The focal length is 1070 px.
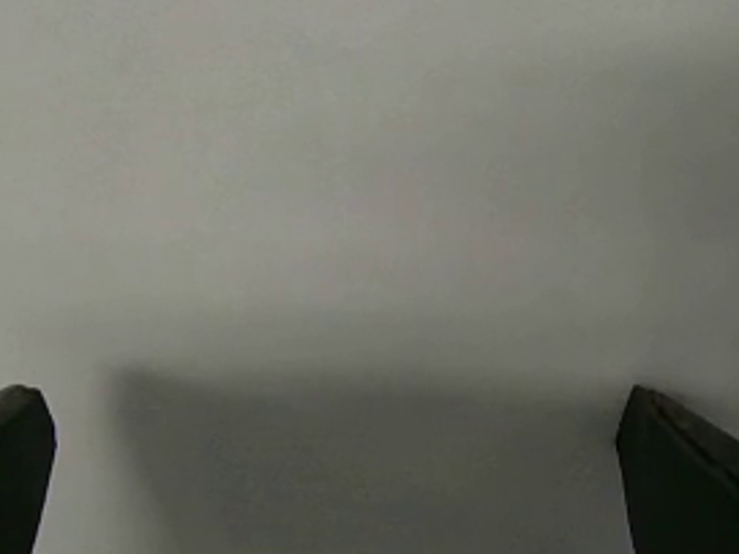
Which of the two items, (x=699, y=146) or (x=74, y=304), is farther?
(x=74, y=304)

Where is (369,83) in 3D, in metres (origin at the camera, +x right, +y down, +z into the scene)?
(0.000, -0.026, 0.146)

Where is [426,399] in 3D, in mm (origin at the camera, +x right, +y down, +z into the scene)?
(8, 18, 156)

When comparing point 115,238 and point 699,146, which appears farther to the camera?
point 115,238

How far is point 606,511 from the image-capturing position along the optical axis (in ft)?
0.504

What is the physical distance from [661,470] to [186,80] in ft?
0.273

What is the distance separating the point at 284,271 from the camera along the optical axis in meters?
0.156

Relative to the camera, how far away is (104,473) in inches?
6.75

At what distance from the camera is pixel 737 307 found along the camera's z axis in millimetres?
142

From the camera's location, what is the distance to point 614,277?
145 mm

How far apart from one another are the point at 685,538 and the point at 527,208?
4.9cm

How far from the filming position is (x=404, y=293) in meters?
0.152

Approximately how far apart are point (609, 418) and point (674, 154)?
3.8 centimetres

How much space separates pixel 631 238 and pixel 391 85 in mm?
38

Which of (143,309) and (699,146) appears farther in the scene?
(143,309)

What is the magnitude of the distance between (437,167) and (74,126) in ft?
0.177

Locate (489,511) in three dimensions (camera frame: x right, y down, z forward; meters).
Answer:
(0.018, 0.035, 0.158)

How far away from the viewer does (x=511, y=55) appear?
14.1 centimetres

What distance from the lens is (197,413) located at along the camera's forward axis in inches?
6.49

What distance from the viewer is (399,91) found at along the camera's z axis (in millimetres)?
145

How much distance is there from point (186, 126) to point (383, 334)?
4.1 centimetres
